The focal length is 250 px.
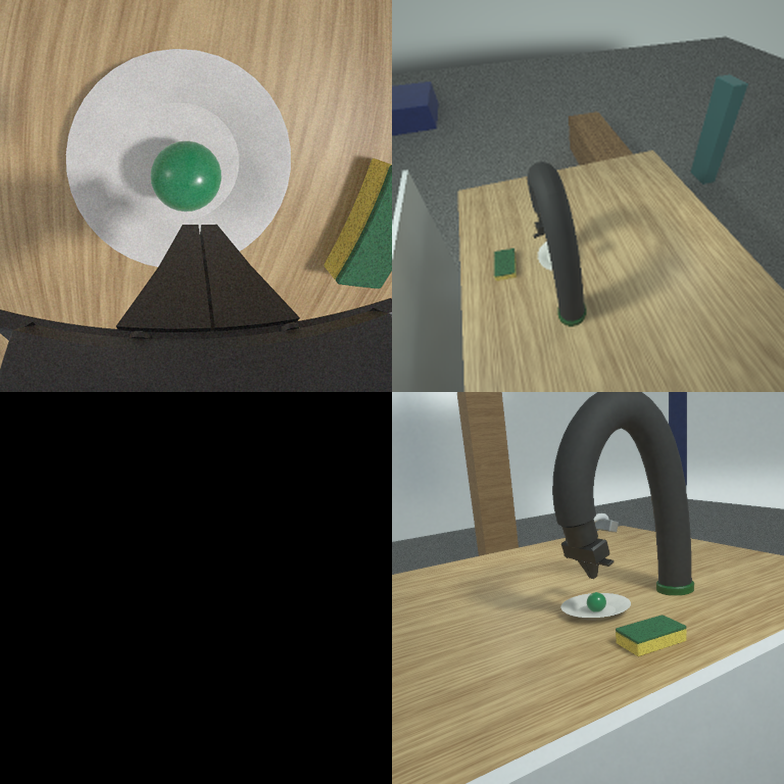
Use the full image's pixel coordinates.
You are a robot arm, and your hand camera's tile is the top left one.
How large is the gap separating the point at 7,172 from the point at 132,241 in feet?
0.40

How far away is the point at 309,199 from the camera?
189mm

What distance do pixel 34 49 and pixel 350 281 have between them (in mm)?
323

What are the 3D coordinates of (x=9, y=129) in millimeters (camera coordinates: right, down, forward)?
(-147, -53, 153)

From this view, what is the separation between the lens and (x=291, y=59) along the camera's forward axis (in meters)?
0.15

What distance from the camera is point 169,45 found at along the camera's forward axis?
145 mm

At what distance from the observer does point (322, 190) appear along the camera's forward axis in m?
0.19

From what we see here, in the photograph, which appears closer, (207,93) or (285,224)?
(207,93)

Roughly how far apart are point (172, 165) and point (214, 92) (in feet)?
0.19

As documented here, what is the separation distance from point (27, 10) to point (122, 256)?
0.22 m

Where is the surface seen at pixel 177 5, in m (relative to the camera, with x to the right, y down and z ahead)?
(-0.010, -0.131, 0.135)

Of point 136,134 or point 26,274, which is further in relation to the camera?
point 26,274

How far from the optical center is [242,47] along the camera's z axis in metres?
0.15

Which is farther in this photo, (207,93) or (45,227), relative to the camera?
(45,227)

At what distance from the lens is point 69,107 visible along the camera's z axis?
0.15 m

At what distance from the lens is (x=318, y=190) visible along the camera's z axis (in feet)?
0.61

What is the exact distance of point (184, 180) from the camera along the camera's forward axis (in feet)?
0.42
